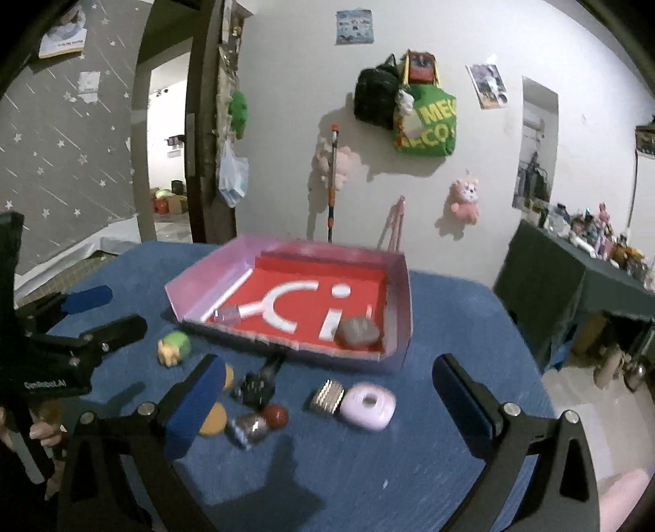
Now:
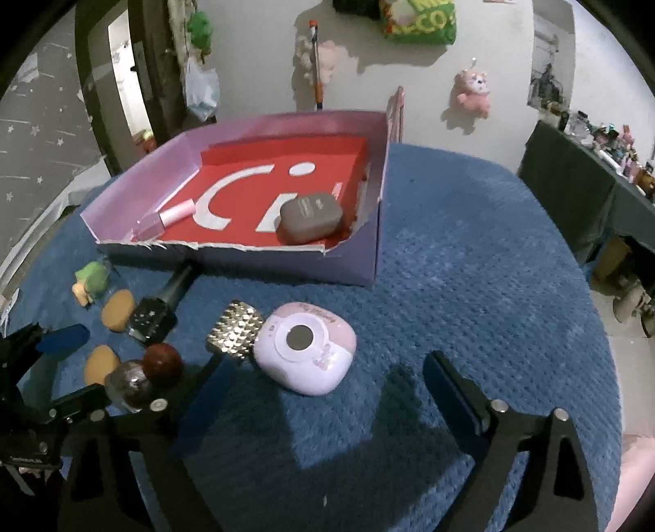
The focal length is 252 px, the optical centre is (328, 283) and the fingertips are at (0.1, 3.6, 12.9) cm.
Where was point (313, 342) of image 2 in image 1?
[376, 404]
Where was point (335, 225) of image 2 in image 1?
[375, 341]
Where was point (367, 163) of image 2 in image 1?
[386, 290]
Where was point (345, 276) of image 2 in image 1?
[382, 370]
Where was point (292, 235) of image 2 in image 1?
[350, 345]
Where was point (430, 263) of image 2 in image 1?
[429, 364]
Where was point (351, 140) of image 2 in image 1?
[377, 272]
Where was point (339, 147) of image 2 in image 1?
[365, 274]
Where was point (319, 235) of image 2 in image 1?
[364, 345]
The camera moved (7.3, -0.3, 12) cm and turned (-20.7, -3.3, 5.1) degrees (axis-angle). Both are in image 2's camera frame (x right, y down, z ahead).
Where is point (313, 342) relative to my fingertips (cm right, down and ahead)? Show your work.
In image 1: (376, 404)
Lens distortion: too large to triangulate
Depth by eye ≈ 11.8 cm
Right of the camera = (x - centre x) · depth / focal length = (313 - 328) · 11.8 / 252 = -0.7 cm
Down from the camera = (y - centre y) · depth / focal length = (342 - 283) · 11.8 / 252 = 2.8 cm
Offset = (right, down, depth) - fingertips = (-0.7, 2.8, 11.8) - (0.1, 3.6, 12.9) = (-0.8, -0.8, -1.1) cm
Would the fingertips close on that exact spot? maybe
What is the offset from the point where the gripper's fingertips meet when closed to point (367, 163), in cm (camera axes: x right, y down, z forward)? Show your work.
In image 1: (386, 290)
Lens distortion: small
Without the rotation = (386, 290) rotated by (20.7, 3.3, -5.1) degrees = (402, 189)
Shift in x = 402 - 367 = 35 px
Pixels from centre = 402 - 328 = 74 px
Depth = (focal length · move right - pixels from centre · move ahead) / shift = (252 · 7.3 - 74 · 12) / 35 = (1839.6 - 888) / 35 = 951.6 / 35 = 27.2 cm
Right of the camera ≈ 4.6 cm
Down from the camera ≈ -14.3 cm
Offset = (right, down, depth) - fingertips = (4.6, -14.3, 27.2) - (0.1, 3.6, 12.9) = (4.5, -17.9, 14.3) cm
Would the fingertips close on that exact spot? no
